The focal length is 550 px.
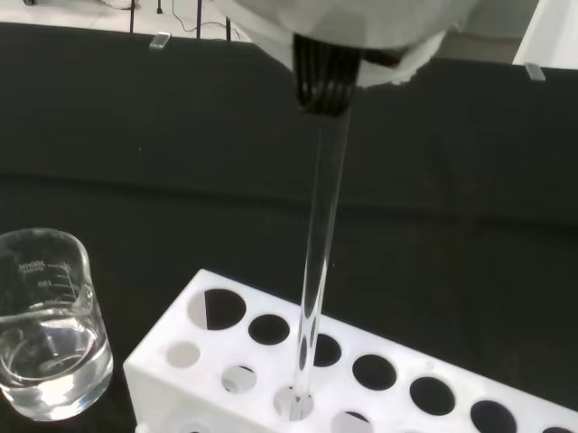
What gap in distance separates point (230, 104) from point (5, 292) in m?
0.36

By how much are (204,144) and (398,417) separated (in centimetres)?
37.5

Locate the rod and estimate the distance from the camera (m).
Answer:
(318, 244), 0.197 m

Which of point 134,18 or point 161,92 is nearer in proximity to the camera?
point 161,92

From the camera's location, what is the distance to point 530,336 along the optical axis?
398 mm

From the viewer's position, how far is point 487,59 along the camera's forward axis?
2.13 metres

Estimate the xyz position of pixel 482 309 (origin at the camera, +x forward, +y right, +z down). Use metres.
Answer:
(0.414, 0.142, 0.069)

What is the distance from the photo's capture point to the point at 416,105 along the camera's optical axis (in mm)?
644

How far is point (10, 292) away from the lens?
0.33 metres

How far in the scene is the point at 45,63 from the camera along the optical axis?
0.67 m

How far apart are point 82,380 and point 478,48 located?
2.10 metres

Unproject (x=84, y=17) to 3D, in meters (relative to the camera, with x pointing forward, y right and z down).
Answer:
(2.576, -0.958, -0.927)

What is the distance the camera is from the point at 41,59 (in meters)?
0.68

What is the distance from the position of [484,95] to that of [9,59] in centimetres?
57.6

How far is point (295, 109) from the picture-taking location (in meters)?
0.62

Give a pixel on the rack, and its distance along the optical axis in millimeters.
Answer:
(154, 372), 262 millimeters

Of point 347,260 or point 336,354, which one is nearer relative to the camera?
point 336,354

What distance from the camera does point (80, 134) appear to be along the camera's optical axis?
22.06 inches

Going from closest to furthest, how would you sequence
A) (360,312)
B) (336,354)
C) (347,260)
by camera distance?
(336,354)
(360,312)
(347,260)
